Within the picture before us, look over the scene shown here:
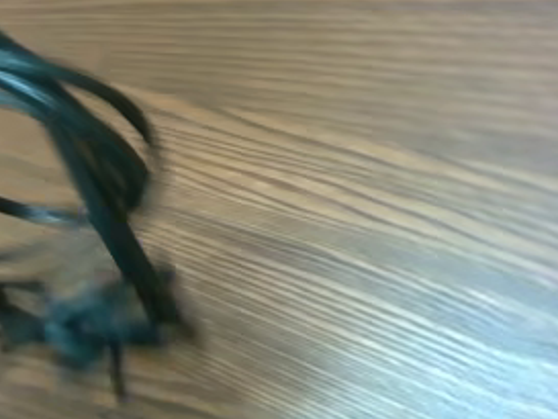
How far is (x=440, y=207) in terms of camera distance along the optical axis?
36.4 centimetres

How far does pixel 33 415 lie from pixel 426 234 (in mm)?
243

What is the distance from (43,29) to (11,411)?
289 millimetres

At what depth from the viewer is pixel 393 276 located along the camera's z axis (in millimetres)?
354

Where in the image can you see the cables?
(84, 313)

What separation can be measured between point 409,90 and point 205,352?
0.188 m

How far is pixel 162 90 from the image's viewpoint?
44.2 centimetres

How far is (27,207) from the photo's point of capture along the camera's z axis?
428mm

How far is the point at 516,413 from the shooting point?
31.5 cm

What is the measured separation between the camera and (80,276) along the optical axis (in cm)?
39.7

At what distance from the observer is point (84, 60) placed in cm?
47.2

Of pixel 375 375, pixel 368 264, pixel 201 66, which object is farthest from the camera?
pixel 201 66

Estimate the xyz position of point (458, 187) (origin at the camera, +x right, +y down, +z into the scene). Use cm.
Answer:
(9.2, -1.1, 36.6)

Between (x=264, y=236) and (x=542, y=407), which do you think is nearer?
(x=542, y=407)

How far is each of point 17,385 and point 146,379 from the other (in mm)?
85

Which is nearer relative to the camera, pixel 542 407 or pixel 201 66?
pixel 542 407

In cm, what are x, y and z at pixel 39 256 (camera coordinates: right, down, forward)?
(-15.4, 3.0, 41.0)

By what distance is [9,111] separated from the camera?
46.9 cm
